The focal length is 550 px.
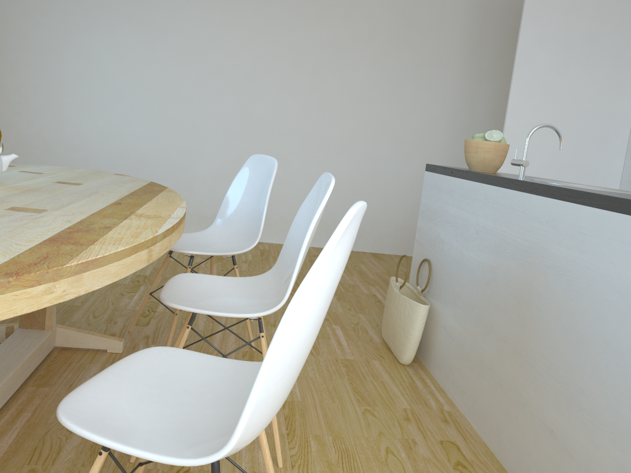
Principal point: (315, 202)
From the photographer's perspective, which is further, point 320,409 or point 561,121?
point 561,121

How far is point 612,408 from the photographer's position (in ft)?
4.44

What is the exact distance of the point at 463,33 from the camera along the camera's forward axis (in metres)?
5.09

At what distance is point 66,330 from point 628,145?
385cm

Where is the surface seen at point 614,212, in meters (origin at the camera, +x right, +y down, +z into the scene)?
(0.78, 0.03, 1.42)

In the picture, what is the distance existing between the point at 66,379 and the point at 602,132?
375 cm

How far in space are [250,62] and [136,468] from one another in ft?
13.3

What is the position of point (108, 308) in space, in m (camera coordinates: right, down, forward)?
(-1.08, 0.56, 2.84)

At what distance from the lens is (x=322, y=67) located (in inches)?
195

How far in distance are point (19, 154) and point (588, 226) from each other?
15.2 ft

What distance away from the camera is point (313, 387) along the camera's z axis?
7.34 ft

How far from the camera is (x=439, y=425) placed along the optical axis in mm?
2050

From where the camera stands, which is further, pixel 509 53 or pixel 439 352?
pixel 509 53

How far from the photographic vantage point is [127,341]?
96.9 inches

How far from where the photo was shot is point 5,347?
2.03 meters

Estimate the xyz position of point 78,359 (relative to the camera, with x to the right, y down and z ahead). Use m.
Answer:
(-0.97, 0.64, 2.22)

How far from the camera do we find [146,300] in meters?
2.56

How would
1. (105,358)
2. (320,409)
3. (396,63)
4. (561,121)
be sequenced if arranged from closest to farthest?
(320,409) → (105,358) → (561,121) → (396,63)

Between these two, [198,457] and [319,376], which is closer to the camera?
[198,457]

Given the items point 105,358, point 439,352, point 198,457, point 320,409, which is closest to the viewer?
point 198,457

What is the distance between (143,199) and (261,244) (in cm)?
313

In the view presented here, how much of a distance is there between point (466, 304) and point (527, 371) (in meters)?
0.51

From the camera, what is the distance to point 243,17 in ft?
15.8
